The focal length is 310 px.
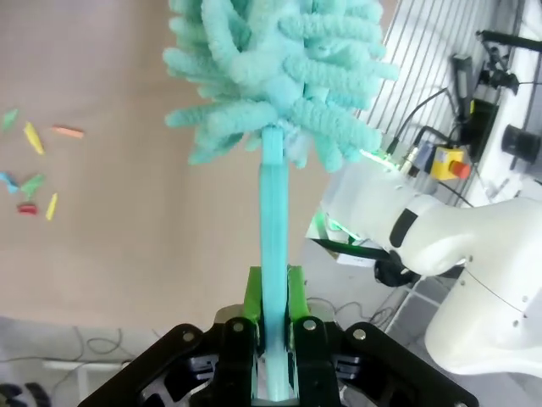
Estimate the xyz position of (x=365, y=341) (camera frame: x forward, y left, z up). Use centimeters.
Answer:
(9.7, -3.2, -4.6)

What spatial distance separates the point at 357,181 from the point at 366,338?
0.43m

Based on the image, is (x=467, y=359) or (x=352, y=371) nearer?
(x=352, y=371)

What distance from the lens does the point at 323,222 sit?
0.59 metres

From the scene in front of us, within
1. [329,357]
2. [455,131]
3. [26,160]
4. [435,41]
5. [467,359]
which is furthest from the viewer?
[455,131]

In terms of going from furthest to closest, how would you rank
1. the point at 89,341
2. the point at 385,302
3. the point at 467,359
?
1. the point at 385,302
2. the point at 89,341
3. the point at 467,359

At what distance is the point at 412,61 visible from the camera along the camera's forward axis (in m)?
0.53

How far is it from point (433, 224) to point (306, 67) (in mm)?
358

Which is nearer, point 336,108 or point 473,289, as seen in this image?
point 336,108

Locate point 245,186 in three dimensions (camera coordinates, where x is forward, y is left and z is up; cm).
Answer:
(32.3, 2.9, 2.3)

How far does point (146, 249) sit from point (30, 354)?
1.56 m

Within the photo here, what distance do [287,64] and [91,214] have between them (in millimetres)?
246

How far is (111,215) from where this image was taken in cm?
26.7

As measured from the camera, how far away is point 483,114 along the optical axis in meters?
0.64

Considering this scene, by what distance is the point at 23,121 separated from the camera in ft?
0.62

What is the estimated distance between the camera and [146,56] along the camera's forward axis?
21.9 cm

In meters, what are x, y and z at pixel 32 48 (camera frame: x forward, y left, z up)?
(0.167, 0.193, 0.128)

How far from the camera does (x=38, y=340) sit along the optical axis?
1105 mm

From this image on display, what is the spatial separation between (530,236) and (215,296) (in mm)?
396

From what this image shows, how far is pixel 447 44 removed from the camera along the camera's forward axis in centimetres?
54.9

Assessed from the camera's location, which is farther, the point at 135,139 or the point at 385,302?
the point at 385,302

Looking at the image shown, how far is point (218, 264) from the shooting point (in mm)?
355

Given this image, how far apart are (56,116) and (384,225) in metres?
0.43
